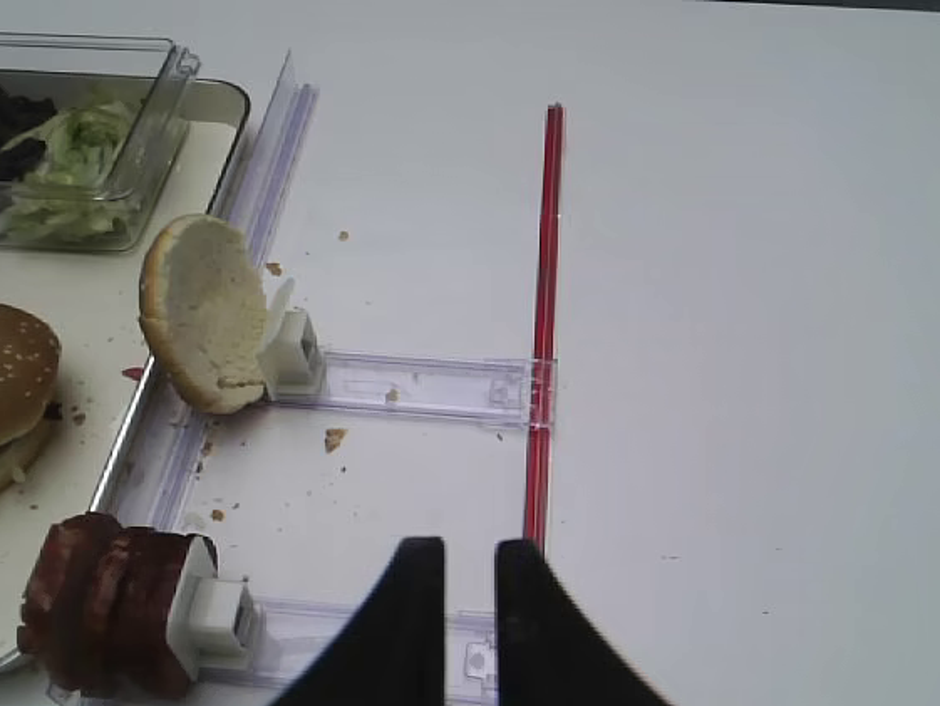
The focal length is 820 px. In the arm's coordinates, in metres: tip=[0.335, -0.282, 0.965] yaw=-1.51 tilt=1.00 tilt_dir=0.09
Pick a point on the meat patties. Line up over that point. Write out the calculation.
Meat patties: pixel (108, 606)
Going straight down, the gripper lands: below the picture
Error right in the picture: about -0.131 m
Error up in the picture: about 0.059 m
Picture right, in the arm's axes = (cos(yaw), sin(yaw)) = (cos(-1.51), sin(-1.51)) = (0.061, -0.998)
Picture up, in the arm's axes = (-sin(yaw), cos(yaw)) = (0.998, 0.061)
Move = error right * picture right + error up * picture up = -0.131 * (0.061, -0.998) + 0.059 * (0.998, 0.061) = (0.051, 0.134) m
Target = tip + move = (0.335, -0.282) + (0.051, 0.134) = (0.386, -0.148) m
Distance to move = sqrt(0.051^2 + 0.134^2) = 0.143 m
Lined up already (within 0.02 m)? 0.143 >= 0.02, so no
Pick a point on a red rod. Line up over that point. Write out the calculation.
Red rod: pixel (547, 321)
Going straight down, the gripper lands: below the picture
Error right in the picture: about 0.031 m
Error up in the picture: about 0.235 m
Picture right, in the arm's axes = (cos(yaw), sin(yaw)) = (cos(-1.51), sin(-1.51)) = (0.061, -0.998)
Picture up, in the arm's axes = (-sin(yaw), cos(yaw)) = (0.998, 0.061)
Move = error right * picture right + error up * picture up = 0.031 * (0.061, -0.998) + 0.235 * (0.998, 0.061) = (0.236, -0.017) m
Target = tip + move = (0.335, -0.282) + (0.236, -0.017) = (0.571, -0.299) m
Distance to move = sqrt(0.236^2 + (-0.017)^2) = 0.237 m
Lined up already (within 0.02 m)? 0.237 >= 0.02, so no
